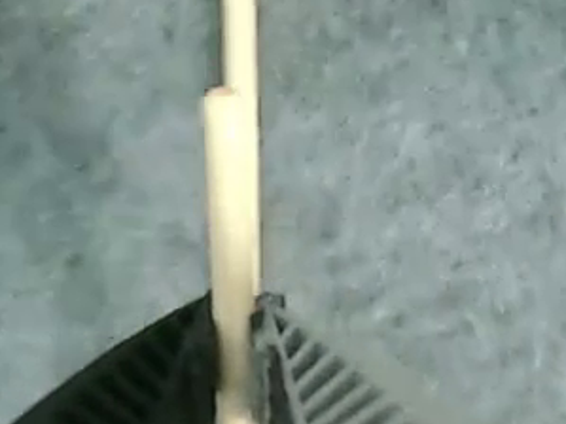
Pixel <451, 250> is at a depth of 6.5in.
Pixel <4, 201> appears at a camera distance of 6.7in.
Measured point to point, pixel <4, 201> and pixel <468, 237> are 3.6in apart.
